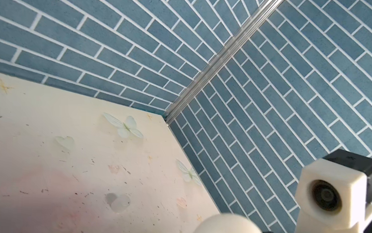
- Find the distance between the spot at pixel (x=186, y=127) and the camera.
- 84.4 cm
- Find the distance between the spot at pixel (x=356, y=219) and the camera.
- 9.8 cm
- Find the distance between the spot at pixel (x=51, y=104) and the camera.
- 50.5 cm
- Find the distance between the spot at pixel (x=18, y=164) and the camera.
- 37.1 cm
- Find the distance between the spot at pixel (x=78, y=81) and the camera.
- 60.1 cm
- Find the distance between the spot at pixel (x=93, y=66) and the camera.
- 58.8 cm
